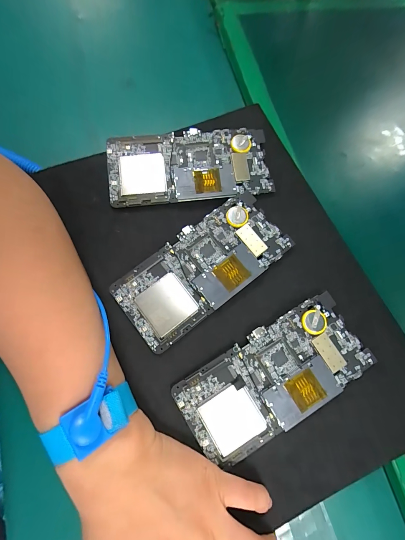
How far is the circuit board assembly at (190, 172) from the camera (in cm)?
25.3
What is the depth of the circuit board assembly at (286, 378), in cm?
21.6
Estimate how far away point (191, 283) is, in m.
0.231
